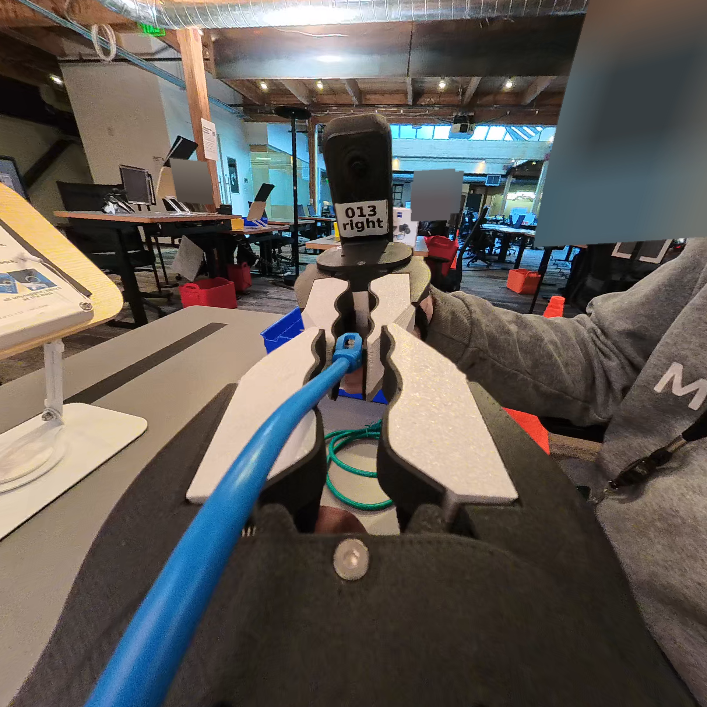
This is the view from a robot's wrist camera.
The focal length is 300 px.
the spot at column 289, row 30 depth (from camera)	345 cm.
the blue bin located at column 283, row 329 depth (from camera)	56 cm.
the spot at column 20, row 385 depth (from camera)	50 cm.
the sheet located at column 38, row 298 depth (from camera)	33 cm.
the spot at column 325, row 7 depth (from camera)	284 cm.
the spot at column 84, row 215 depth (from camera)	200 cm.
